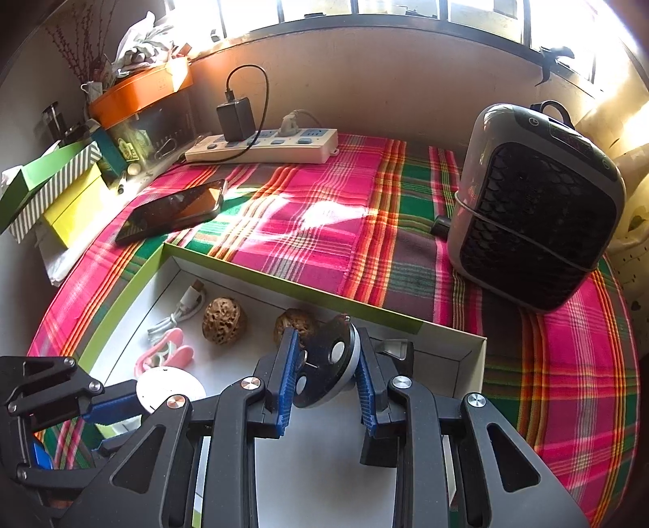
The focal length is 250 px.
Need the closer of the surface at 119,312 and the surface at 437,88 to the camera. the surface at 119,312
What's the as-the-crow-flies distance from the surface at 170,147 to the surface at 119,312? Round it. 46 centimetres
Which sits in front relative to the camera, the surface at 254,393 or the surface at 170,147? the surface at 254,393
Determine whether the surface at 249,143 is positioned at a distance of less than 10 centimetres from the camera. (Y/N) N
